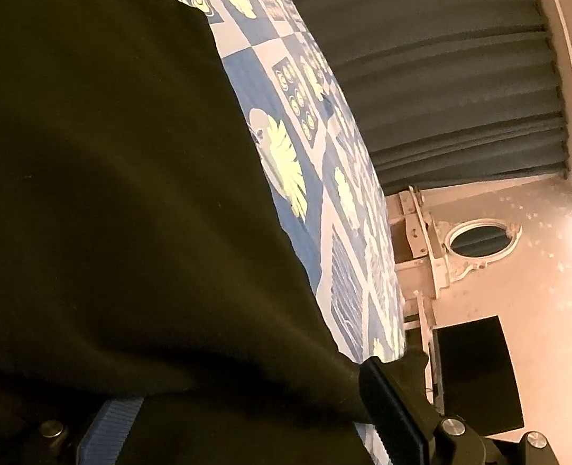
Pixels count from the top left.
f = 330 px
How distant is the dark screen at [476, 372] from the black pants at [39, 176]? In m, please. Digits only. 2.12
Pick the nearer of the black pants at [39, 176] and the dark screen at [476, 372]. black pants
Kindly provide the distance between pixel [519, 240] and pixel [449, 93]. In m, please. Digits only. 1.49
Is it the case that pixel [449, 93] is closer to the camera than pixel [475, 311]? No.
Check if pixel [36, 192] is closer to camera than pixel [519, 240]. Yes.
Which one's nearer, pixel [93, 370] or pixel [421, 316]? pixel [93, 370]
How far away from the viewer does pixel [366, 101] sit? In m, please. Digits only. 2.81
